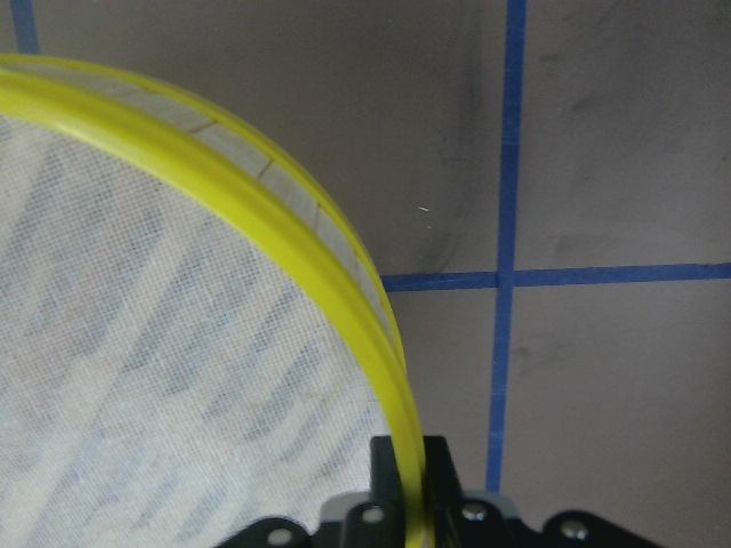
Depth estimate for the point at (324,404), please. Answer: 171 mm
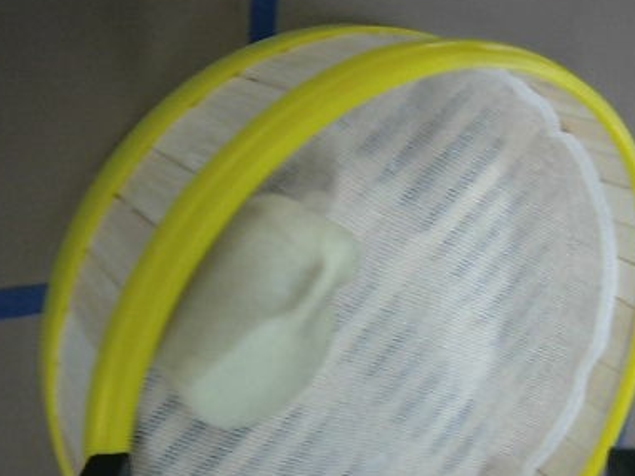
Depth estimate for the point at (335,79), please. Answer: 197 mm
